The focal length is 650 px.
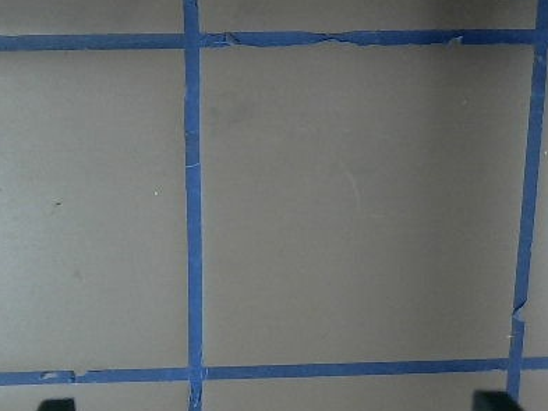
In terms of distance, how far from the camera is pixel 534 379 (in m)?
0.521

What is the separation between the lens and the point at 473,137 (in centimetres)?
46.8

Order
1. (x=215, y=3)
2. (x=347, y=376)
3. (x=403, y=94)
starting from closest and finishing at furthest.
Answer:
(x=215, y=3) → (x=403, y=94) → (x=347, y=376)

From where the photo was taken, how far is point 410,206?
0.476m

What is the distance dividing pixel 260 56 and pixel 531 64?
18.9 centimetres

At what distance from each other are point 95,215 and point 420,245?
0.235 meters

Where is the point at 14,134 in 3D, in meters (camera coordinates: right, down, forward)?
(-0.177, -0.048, 0.430)

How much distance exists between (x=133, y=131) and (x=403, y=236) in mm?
208

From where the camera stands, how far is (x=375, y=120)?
18.00 inches

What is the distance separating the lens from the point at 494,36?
1.485 ft

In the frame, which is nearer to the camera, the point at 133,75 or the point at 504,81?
the point at 133,75

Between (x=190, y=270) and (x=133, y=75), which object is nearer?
(x=133, y=75)

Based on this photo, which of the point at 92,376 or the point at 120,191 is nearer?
the point at 120,191

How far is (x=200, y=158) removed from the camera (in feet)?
1.473

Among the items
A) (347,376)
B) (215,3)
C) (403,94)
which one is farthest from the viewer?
(347,376)

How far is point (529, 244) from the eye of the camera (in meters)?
0.493

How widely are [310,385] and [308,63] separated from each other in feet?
0.787

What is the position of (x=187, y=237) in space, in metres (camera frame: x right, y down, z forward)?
(-0.062, 0.023, 0.462)

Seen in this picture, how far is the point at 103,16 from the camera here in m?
0.418

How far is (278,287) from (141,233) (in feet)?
0.351

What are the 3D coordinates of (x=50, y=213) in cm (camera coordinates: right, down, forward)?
(-15.7, 0.6, 44.6)

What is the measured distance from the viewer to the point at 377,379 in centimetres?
50.6

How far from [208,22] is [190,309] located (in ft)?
0.673
